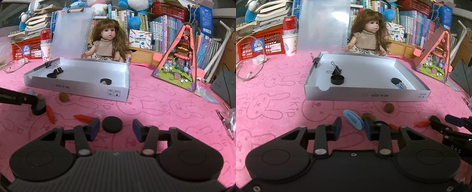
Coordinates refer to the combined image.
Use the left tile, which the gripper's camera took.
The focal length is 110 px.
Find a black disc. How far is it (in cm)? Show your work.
Position in the image: (112, 124)
Edge pixels: (102, 123), (122, 126)
Span in pixels = √((122 − 102)² + (126 − 123)²) = 20 px
Real span ≈ 3.3 cm
Depth = focal length × real span ÷ span in pixels = 110 × 3.3 ÷ 20 = 18.1 cm
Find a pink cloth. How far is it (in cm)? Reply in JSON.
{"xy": [162, 106], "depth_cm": 24.7}
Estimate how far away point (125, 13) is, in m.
0.504
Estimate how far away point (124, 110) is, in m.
0.218
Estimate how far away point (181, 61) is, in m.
0.348
